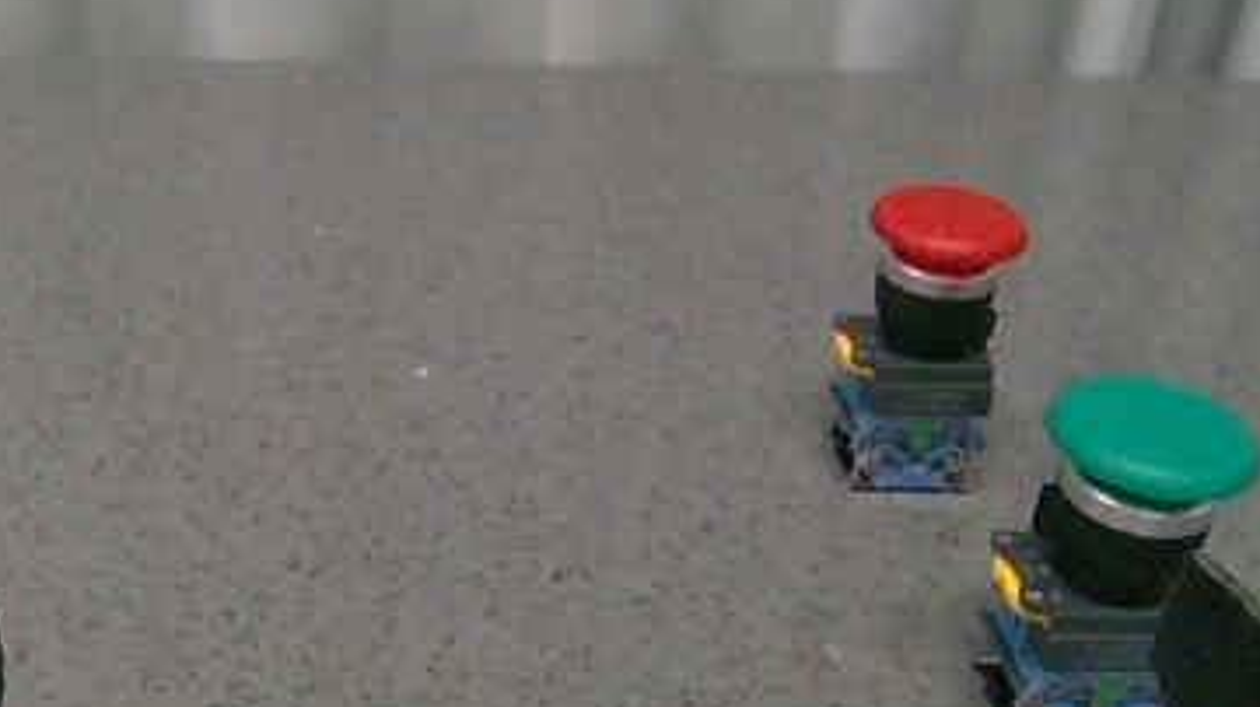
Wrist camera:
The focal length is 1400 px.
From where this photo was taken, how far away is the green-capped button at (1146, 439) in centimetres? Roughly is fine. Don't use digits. twenty-six centimetres
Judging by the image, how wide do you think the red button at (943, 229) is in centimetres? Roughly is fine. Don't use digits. four centimetres
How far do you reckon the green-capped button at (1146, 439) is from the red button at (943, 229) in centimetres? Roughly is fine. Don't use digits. nine centimetres
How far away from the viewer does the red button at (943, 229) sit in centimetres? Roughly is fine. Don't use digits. thirty-four centimetres
